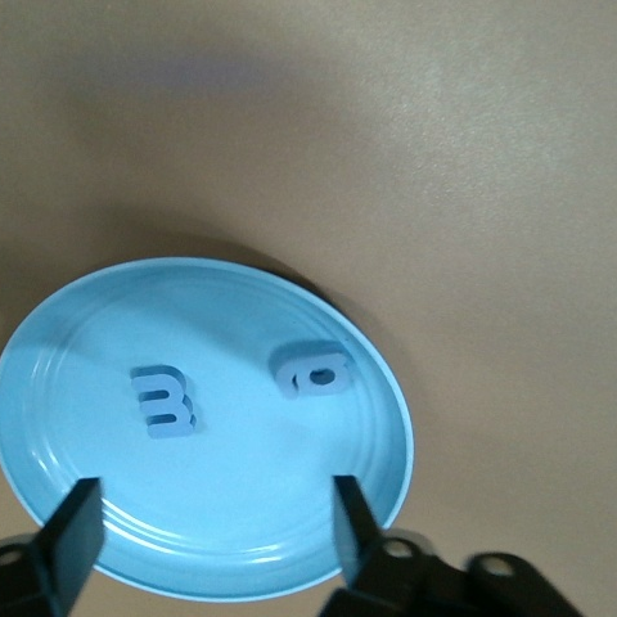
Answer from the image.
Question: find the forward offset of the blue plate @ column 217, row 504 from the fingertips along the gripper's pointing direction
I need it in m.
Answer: around 0.093 metres

